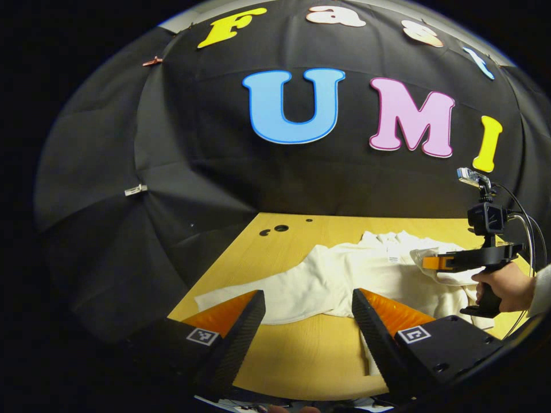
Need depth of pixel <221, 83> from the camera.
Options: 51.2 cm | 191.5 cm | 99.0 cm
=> 51.2 cm
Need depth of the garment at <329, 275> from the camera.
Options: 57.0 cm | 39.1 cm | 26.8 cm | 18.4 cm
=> 39.1 cm
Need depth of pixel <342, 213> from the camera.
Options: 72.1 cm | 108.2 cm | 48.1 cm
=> 72.1 cm
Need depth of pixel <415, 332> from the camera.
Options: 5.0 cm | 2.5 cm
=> 5.0 cm
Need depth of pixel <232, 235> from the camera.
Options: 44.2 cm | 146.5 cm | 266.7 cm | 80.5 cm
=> 80.5 cm
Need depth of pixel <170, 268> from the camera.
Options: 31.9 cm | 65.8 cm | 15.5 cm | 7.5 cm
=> 65.8 cm
